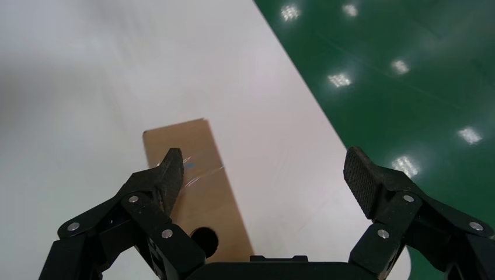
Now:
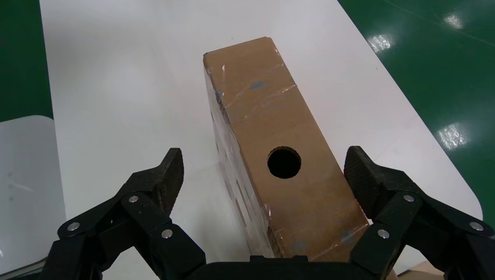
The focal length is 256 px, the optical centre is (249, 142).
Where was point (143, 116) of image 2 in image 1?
[90, 164]
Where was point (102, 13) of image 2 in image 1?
[57, 54]
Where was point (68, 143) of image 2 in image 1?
out of view
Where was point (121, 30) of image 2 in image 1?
[75, 73]
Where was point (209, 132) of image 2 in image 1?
hidden
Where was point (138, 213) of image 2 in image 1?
on the gripper
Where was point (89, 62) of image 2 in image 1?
[36, 103]
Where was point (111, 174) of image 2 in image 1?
[47, 227]
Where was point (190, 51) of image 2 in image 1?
[145, 98]
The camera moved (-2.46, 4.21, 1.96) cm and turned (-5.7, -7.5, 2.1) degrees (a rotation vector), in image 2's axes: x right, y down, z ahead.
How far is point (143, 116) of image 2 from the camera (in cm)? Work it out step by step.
In image 1: (90, 164)
Lens distortion: small
Corrected for the turn = (90, 164) rotated by (5.7, 7.5, -2.1) degrees = (134, 143)
Disparity in y = 143 - 116 = 27 px
Pixels from centre = 143 - 142 = 1 px
Depth = (focal length × move down - pixels from centre × move ahead) / disparity = (256 × 4.21 - 1 × 1.96) / 27 = (1077.76 - 1.96) / 27 = 1075.8 / 27 = 39.8 cm
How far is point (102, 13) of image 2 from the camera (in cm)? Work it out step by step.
In image 1: (57, 54)
Lens distortion: small
Corrected for the turn = (57, 54) rotated by (5.7, 7.5, -2.1) degrees = (96, 40)
Disparity in y = 40 - 13 = 27 px
Pixels from centre = 40 - 142 = -102 px
Depth = (focal length × move down - pixels from centre × move ahead) / disparity = (256 × 4.21 - (-102) × 1.96) / 27 = (1077.76 - (-199.92)) / 27 = 1277.68 / 27 = 47.3 cm
